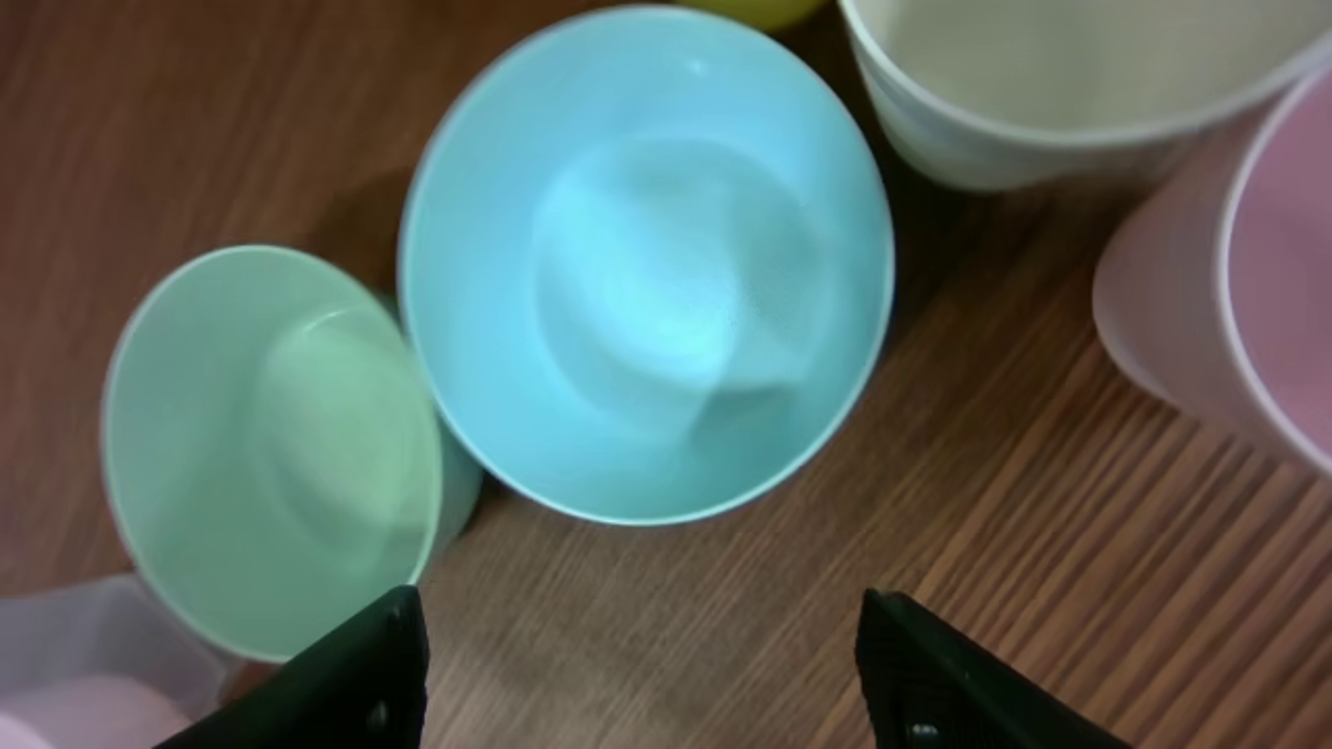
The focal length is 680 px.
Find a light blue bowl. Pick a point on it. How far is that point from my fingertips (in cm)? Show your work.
Where the fingertips would meet: at (658, 620), depth ≈ 9.5 cm
Light blue bowl: at (648, 263), depth ≈ 20.3 cm
Ahead = object depth − fingertip depth = 20.3 − 9.5 = 10.8 cm
Right of the fingertips ≈ -0.3 cm
Down from the fingertips ≈ -6.8 cm
Distance = √(ahead² + right² + down²) = √(10.8² + (-0.3)² + (-6.8)²) = 12.8 cm
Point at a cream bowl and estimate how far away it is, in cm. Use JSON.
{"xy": [1062, 84], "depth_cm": 17.1}
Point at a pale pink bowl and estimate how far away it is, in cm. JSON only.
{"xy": [1249, 271], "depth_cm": 16.2}
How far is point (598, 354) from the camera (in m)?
0.21
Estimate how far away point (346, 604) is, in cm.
21.6
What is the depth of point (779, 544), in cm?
19.9
